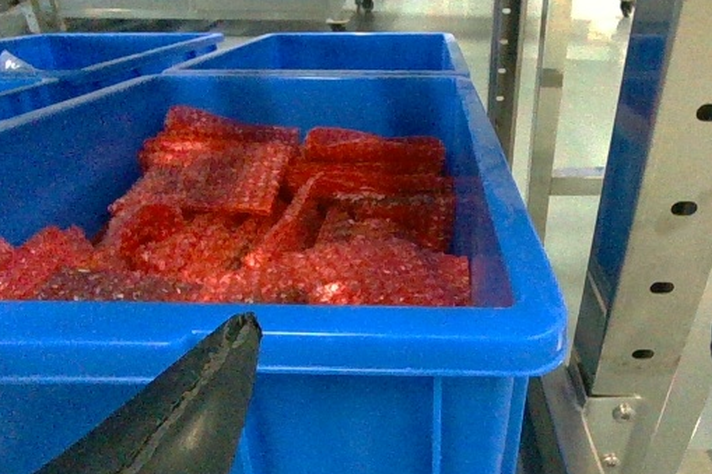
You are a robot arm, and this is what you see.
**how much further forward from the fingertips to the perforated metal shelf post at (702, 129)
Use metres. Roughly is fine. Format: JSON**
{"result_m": 0.16}

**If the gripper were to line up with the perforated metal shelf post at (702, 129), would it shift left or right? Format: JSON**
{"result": "right"}

